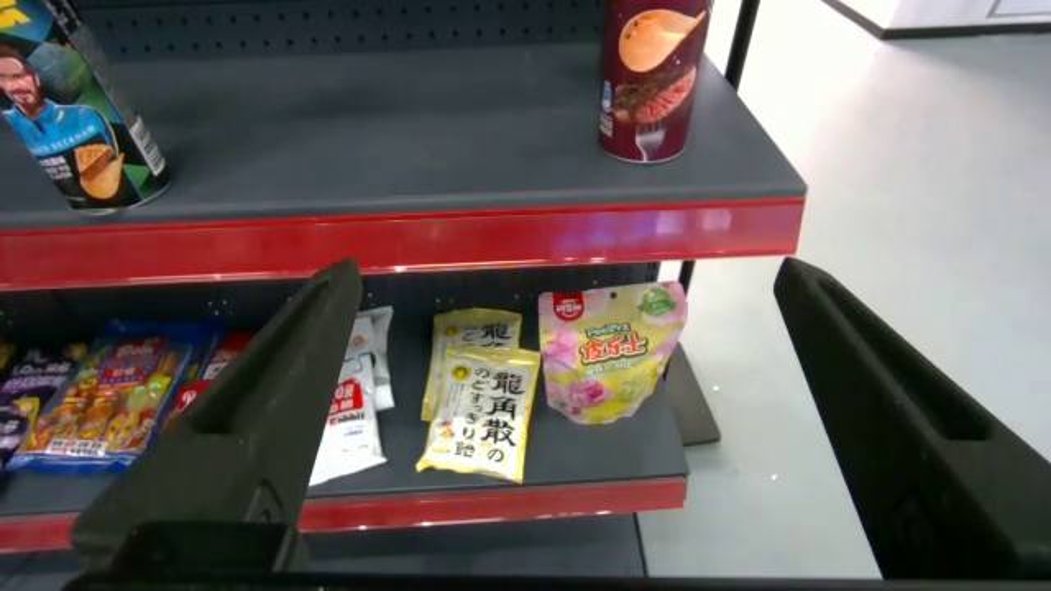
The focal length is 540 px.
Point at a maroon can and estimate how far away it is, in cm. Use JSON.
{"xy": [652, 74], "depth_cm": 34.4}
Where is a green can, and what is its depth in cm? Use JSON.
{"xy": [82, 107], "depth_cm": 31.3}
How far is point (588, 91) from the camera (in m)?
0.487
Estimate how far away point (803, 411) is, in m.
1.385
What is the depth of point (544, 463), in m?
0.703
